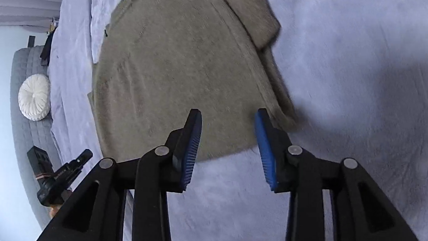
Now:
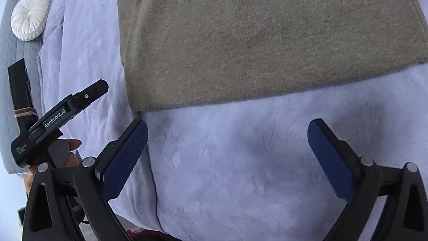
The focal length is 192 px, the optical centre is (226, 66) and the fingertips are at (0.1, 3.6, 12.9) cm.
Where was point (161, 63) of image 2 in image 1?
[119, 145]
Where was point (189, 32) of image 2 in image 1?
[123, 124]
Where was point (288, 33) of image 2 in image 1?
[165, 126]
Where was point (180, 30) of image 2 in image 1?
[120, 123]
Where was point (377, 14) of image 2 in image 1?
[220, 98]
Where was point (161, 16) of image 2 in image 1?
[109, 112]
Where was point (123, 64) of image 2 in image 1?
[100, 146]
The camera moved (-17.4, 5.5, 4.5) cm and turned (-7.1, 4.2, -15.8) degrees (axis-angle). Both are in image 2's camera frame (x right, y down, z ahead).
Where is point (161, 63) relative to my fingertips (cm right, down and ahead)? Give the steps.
Same point in image 1: (119, 145)
Lens distortion: too large to triangulate
Depth by eye ~ 26.7 cm
Right of the camera ~ -9.4 cm
Down from the camera ~ -0.5 cm
From the fingertips = (right, down, depth) - fingertips = (-9.4, -0.5, 26.7) - (0.1, 3.6, 12.9) = (-9.5, -4.1, 13.8) cm
Is that point where the fingertips would close? no
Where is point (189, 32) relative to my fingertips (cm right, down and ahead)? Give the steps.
Same point in image 1: (123, 124)
Lens distortion: too large to triangulate
Depth by eye ~ 24.5 cm
Right of the camera ~ -4.8 cm
Down from the camera ~ -4.5 cm
From the fingertips = (right, down, depth) - fingertips = (-4.8, -4.5, 24.5) - (0.1, 3.6, 12.9) = (-4.9, -8.1, 11.6) cm
Is that point where the fingertips would close? no
